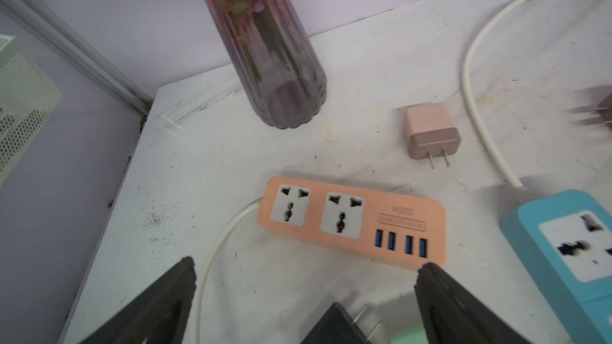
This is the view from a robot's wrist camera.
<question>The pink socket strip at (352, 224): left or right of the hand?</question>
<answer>Right, I think.</answer>
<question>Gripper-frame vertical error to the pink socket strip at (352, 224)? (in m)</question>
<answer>It's 0.053 meters down in the gripper's frame.</answer>
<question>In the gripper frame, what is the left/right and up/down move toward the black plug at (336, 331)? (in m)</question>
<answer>It's 0.019 meters right and 0.095 meters down in the gripper's frame.</answer>
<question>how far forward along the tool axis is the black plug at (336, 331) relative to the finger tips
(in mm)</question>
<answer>Looks like 27 millimeters.</answer>
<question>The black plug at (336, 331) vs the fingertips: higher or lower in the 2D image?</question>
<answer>The black plug at (336, 331) is lower in the 2D image.</answer>
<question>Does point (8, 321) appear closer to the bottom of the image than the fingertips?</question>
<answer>Yes.</answer>
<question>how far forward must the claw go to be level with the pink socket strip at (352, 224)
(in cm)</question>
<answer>8.1 centimeters from the fingertips.</answer>
